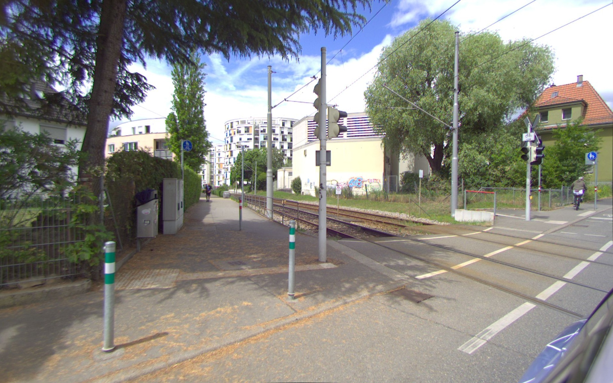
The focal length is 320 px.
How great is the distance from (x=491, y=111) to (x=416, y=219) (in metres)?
16.4

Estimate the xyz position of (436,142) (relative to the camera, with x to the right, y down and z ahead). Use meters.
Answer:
(14.30, -4.64, 33.90)

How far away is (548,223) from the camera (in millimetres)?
11650

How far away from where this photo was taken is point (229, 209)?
17.3 meters

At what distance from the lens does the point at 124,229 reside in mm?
5710

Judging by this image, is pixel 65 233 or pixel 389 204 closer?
pixel 65 233

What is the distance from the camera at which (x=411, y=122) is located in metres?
29.7

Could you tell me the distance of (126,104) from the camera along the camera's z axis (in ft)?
26.5

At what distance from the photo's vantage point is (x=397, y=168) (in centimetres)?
4325

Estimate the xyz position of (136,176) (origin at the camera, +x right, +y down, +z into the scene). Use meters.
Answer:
(-3.08, -0.21, 5.88)

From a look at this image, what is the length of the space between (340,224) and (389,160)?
30470 millimetres

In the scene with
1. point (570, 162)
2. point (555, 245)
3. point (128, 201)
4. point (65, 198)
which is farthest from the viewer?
point (570, 162)

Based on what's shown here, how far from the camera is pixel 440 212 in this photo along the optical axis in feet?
60.9

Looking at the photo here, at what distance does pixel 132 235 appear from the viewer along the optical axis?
6132 mm

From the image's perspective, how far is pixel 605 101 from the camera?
32.5 m

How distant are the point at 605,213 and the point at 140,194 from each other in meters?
19.2

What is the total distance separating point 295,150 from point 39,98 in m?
44.6

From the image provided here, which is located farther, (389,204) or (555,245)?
(389,204)

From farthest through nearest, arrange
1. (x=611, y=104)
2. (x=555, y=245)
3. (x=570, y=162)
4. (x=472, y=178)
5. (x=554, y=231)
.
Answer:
1. (x=611, y=104)
2. (x=472, y=178)
3. (x=570, y=162)
4. (x=554, y=231)
5. (x=555, y=245)

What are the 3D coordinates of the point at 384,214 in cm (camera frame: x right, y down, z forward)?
(454, 140, 1744)

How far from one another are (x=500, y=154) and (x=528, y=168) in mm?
2674

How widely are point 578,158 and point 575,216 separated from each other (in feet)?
39.0

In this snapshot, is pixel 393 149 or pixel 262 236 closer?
pixel 262 236
